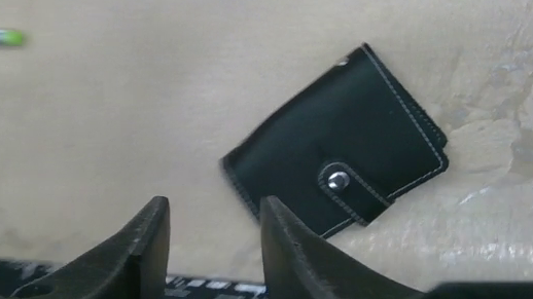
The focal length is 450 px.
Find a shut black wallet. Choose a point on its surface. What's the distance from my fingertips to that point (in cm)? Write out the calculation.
Where the fingertips would meet: at (214, 206), depth: about 15.0 cm
Shut black wallet: at (334, 157), depth: about 24.3 cm
Ahead = object depth - fingertip depth = 24.3 - 15.0 = 9.3 cm
Right of the fingertips: about 6.4 cm
Down from the fingertips: about -1.7 cm
Distance = sqrt(ahead^2 + right^2 + down^2) = sqrt(9.3^2 + 6.4^2 + (-1.7)^2) = 11.4 cm
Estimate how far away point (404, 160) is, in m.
0.234
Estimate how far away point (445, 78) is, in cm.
24.1
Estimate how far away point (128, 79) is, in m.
0.293
